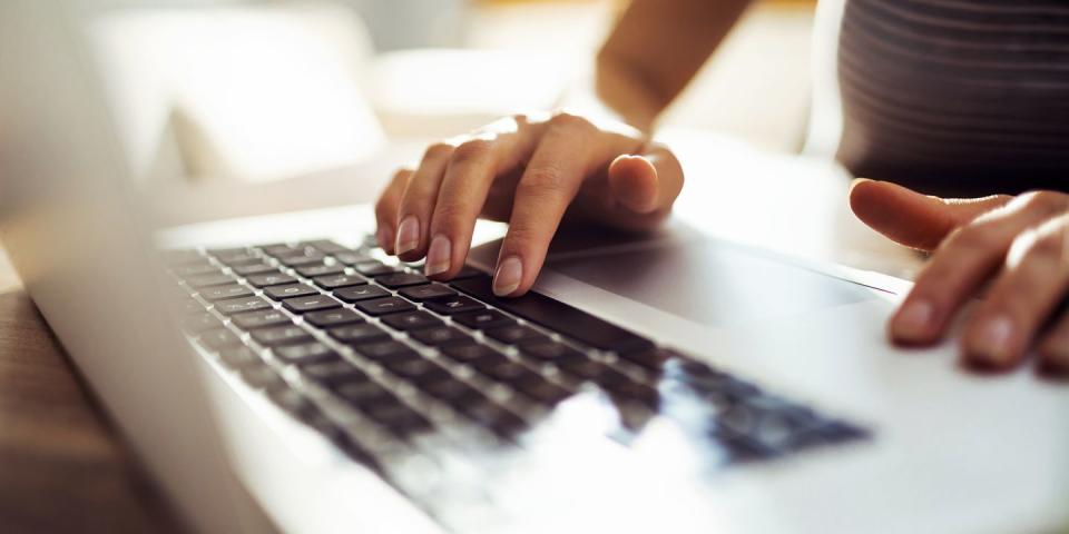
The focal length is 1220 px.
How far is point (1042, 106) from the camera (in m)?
0.587
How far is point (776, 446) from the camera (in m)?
0.308
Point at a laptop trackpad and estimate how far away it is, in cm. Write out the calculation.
Location: (709, 282)
Opposite edges: (551, 264), (872, 297)
Span in the image = √((872 − 551)² + (297 − 264)²) = 323 px
Real span ≈ 12.0 cm
Depth = focal length × real span ÷ span in the image = 1220 × 12.0 ÷ 323 = 45.3 cm
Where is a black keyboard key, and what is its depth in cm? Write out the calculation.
Location: (556, 316)
Opposite edges: (455, 280), (647, 347)
Span in the image = √((647 − 455)² + (347 − 280)²) = 203 px
Real span ≈ 6.7 cm
Depth = focal length × real span ÷ span in the image = 1220 × 6.7 ÷ 203 = 40.3 cm
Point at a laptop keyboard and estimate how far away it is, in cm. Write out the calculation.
Location: (454, 357)
Opposite edges: (176, 302), (866, 435)
Span in the image = √((866 − 176)² + (435 − 302)²) = 703 px
Real span ≈ 21.1 cm
Depth = focal length × real span ÷ span in the image = 1220 × 21.1 ÷ 703 = 36.6 cm
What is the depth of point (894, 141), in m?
0.645
